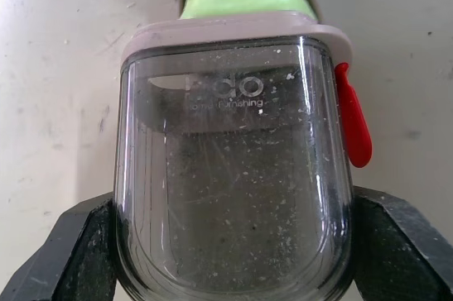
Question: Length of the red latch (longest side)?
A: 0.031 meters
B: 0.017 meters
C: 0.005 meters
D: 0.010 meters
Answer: A

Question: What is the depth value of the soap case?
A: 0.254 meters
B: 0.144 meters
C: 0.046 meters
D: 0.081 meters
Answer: D

